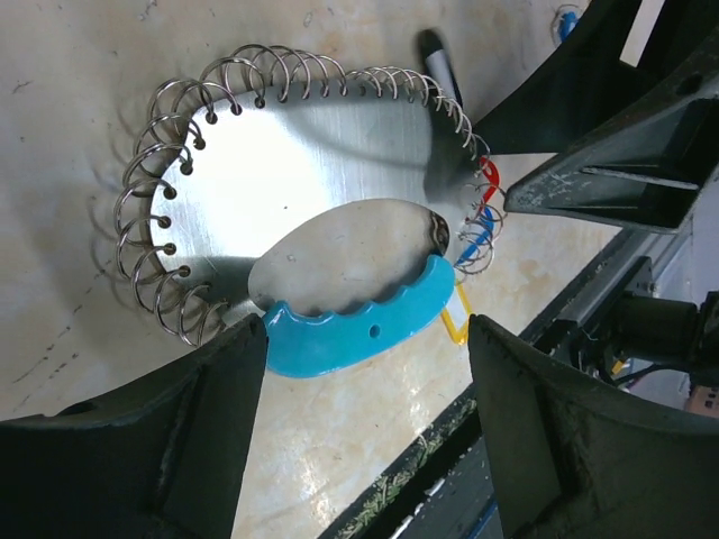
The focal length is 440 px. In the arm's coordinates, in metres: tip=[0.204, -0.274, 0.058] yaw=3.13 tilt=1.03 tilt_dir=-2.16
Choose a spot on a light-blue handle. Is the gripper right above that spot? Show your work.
Light-blue handle: pixel (308, 347)
Where the gripper would land: (302, 312)
Offset right in the picture ≈ 0.002 m
Offset up in the picture ≈ -0.015 m
Picture right, in the arm's axes = (cos(yaw), sin(yaw)) = (cos(3.13), sin(3.13)) = (-1.000, 0.012)
Picture up, in the arm's axes = (-sin(yaw), cos(yaw)) = (-0.012, -1.000)
Move = offset right * picture right + offset up * picture up = 0.002 * (-1.000, 0.012) + (-0.015) * (-0.012, -1.000) = (-0.002, 0.015) m
Target = tip + move = (0.204, -0.274) + (-0.002, 0.015) = (0.202, -0.259) m
Length of the move = sqrt((-0.002)^2 + 0.015^2) = 0.015 m
Lined up (within 0.02 m)? 0.015 < 0.02, so yes
